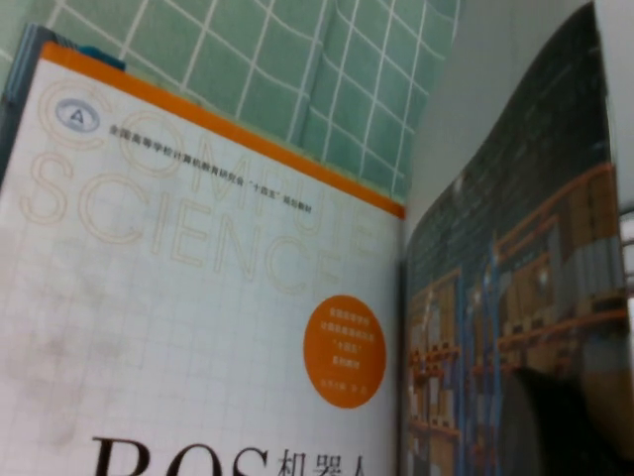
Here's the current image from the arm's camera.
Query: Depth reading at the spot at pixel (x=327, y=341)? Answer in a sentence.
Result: That's 26.3 cm.
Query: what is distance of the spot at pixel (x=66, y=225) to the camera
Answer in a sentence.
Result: It's 19.8 cm away.
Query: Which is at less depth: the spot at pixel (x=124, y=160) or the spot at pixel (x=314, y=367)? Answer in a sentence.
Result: The spot at pixel (x=124, y=160) is the nearer one.
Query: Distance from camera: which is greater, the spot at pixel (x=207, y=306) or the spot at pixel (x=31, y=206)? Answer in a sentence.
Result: That would be the spot at pixel (x=207, y=306).
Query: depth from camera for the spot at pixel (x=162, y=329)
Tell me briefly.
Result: Close to 21.5 cm.
